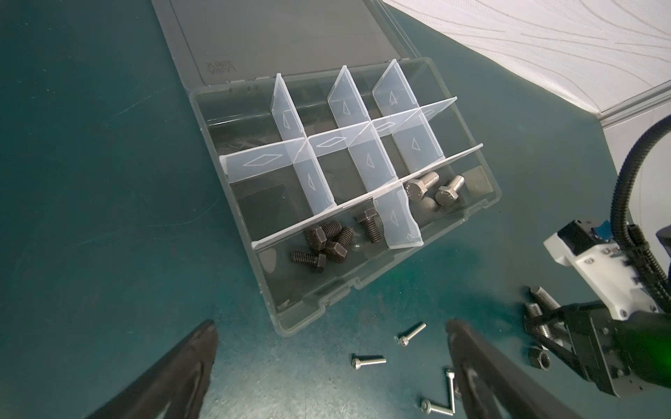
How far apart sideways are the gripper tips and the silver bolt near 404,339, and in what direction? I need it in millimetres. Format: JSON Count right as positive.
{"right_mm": 75}
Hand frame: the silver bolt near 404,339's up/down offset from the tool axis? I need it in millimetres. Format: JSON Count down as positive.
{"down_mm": 136}
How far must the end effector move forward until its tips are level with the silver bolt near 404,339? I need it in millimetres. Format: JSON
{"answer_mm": 94}
